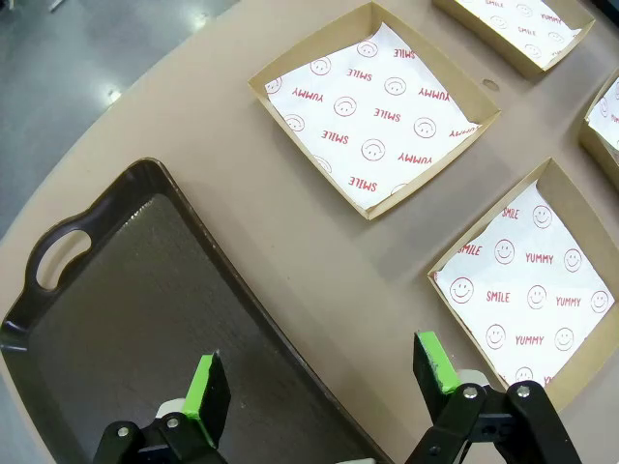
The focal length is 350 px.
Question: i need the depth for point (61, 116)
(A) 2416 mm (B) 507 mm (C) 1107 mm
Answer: C

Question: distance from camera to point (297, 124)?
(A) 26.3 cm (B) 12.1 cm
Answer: A

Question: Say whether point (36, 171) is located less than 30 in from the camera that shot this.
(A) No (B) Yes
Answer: A

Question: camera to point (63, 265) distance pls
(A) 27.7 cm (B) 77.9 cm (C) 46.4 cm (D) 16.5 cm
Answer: A

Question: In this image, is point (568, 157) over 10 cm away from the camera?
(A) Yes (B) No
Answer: A

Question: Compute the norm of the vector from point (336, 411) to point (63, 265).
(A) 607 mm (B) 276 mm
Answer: B

